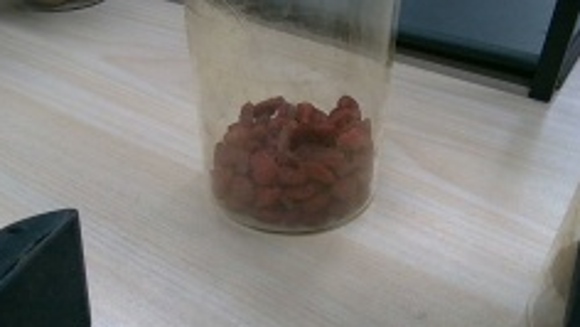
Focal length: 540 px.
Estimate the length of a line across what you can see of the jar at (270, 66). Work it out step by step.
Physical size ≈ 5.9 cm
Opposite edges: (195, 66), (389, 66)
Apparent size = 389 − 195 = 194 px
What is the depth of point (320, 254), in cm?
17.9
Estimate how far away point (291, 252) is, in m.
0.18
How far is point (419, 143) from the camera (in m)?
0.23
